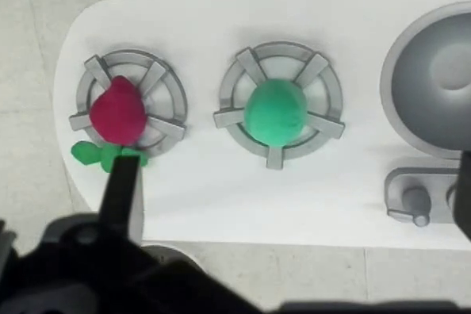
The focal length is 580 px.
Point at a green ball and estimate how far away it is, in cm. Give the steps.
Location: (277, 102)
Endpoints: (275, 79), (275, 147)
Apparent size = 147 - 79 = 68 px
Real size ≈ 6.9 cm
Depth = focal length · real size / apparent size = 580 · 6.9 / 68 = 58.9 cm
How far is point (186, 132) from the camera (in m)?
0.689
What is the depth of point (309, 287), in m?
1.254
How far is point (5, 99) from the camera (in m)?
1.276
